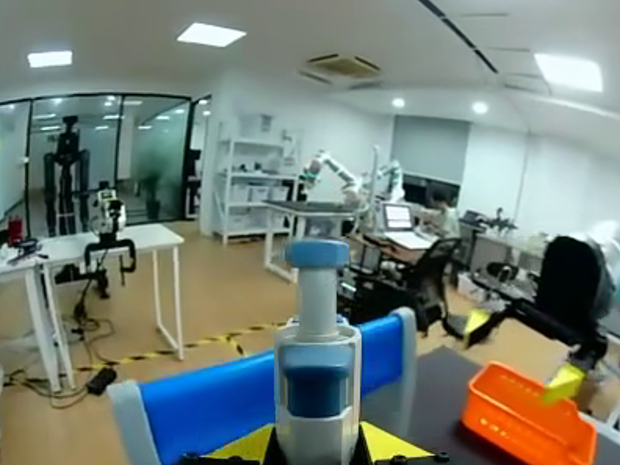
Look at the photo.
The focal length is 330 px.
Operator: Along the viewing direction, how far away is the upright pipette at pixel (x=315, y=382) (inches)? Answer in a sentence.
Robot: From the lens, the upright pipette at pixel (x=315, y=382) is about 3.0 inches away.
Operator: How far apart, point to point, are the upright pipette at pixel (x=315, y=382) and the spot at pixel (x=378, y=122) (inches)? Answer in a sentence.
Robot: distance from the upright pipette at pixel (x=315, y=382) to the spot at pixel (x=378, y=122) is roughly 262.8 inches
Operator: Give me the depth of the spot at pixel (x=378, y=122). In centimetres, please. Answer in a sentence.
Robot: The estimated depth of the spot at pixel (x=378, y=122) from the camera is 622.8 centimetres.
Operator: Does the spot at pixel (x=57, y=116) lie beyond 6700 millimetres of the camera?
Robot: No.
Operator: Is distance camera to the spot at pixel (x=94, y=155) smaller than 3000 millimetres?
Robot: No.
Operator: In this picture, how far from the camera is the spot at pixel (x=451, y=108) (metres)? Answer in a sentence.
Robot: From where the picture was taken, the spot at pixel (x=451, y=108) is about 4.635 metres away.
